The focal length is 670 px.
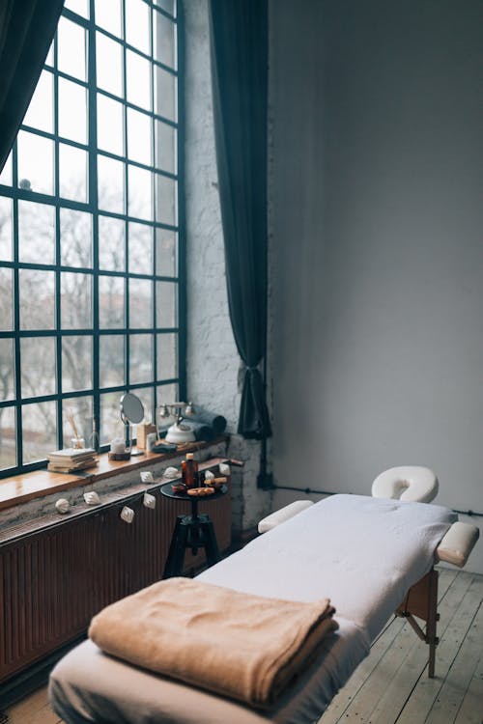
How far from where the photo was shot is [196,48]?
405cm

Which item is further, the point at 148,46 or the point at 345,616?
the point at 148,46

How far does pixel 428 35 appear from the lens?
12.4 feet

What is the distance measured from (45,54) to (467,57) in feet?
7.81

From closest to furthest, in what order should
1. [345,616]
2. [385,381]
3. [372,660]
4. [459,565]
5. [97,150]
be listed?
[345,616] < [459,565] < [372,660] < [97,150] < [385,381]

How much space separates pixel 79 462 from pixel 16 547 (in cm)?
63

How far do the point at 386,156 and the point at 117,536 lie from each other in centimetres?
262

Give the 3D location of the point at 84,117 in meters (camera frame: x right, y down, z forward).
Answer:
(-0.78, -1.22, 3.32)

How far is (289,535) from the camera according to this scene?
2.34 m

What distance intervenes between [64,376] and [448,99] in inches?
102

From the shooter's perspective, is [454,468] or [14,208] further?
[454,468]

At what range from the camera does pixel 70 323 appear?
3301mm

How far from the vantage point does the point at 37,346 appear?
3109 millimetres

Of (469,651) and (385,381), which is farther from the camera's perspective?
(385,381)

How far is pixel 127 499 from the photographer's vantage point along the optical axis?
120 inches

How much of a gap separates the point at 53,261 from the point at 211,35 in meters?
1.65

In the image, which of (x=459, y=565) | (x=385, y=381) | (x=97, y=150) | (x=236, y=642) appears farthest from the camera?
(x=385, y=381)

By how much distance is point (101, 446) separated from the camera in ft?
11.5

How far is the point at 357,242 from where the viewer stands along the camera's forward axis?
4.06 m

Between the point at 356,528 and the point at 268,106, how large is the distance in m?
2.86

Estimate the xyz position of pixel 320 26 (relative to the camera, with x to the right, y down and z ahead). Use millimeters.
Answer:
(480, -2046, 4078)

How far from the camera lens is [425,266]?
388 cm

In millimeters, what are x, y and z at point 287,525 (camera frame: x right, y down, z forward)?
(168, 599, 2449)
